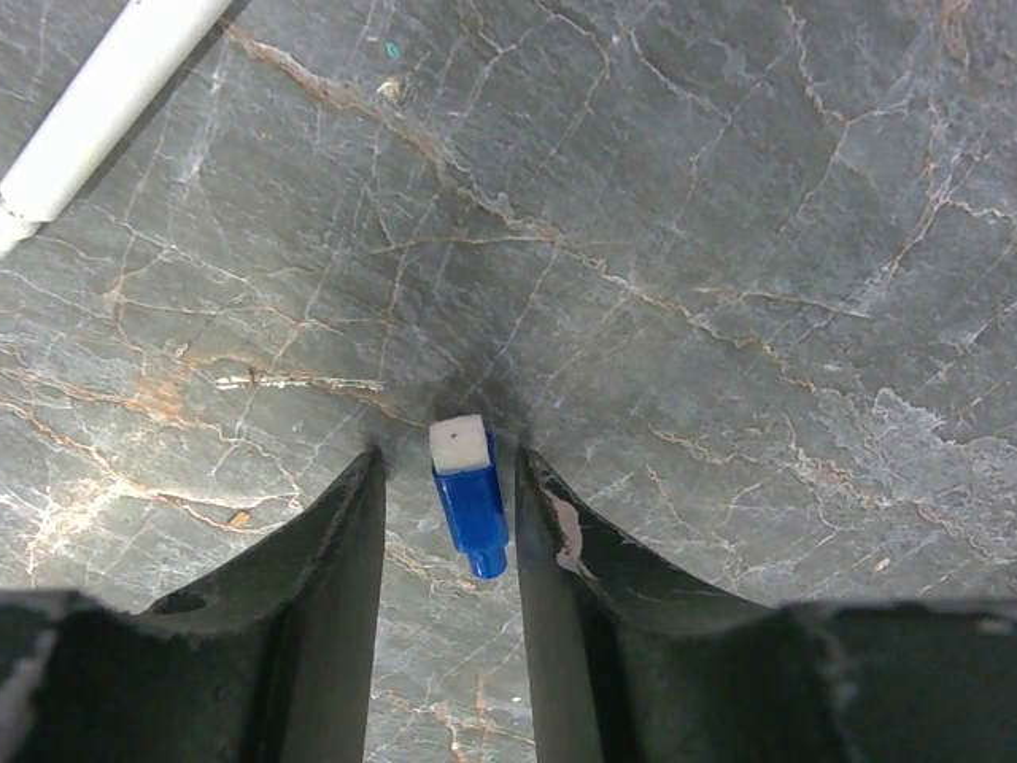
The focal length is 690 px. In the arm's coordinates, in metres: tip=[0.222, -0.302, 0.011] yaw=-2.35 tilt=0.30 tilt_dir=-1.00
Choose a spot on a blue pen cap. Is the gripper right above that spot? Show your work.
Blue pen cap: pixel (467, 495)
Spot straight below the gripper: (446, 469)
Gap right in the image ≈ 0.004 m
Gap up in the image ≈ 0.000 m
Image right, in the arm's axes = (cos(yaw), sin(yaw)) = (cos(-2.35), sin(-2.35)) = (-0.703, -0.711)
Image up, in the arm's axes = (-sin(yaw), cos(yaw)) = (0.711, -0.703)
Move = gap right * image right + gap up * image up = 0.004 * (-0.703, -0.711) + 0.000 * (0.711, -0.703) = (-0.003, -0.003) m
Goal = tip + move = (0.222, -0.302) + (-0.003, -0.003) = (0.219, -0.305) m
Length of the move = sqrt((-0.003)^2 + (-0.003)^2) = 0.004 m
Lined up (within 0.02 m)? 0.004 < 0.02, so yes
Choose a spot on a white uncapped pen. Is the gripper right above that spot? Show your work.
White uncapped pen: pixel (97, 112)
Spot straight below the gripper: (446, 469)
Gap right in the image ≈ -0.051 m
Gap up in the image ≈ 0.076 m
Image right, in the arm's axes = (cos(yaw), sin(yaw)) = (cos(-2.35), sin(-2.35)) = (-0.703, -0.711)
Image up, in the arm's axes = (-sin(yaw), cos(yaw)) = (0.711, -0.703)
Move = gap right * image right + gap up * image up = -0.051 * (-0.703, -0.711) + 0.076 * (0.711, -0.703) = (0.090, -0.017) m
Goal = tip + move = (0.222, -0.302) + (0.090, -0.017) = (0.312, -0.319) m
Length of the move = sqrt(0.090^2 + (-0.017)^2) = 0.092 m
Lined up (within 0.02 m)? 0.092 >= 0.02, so no
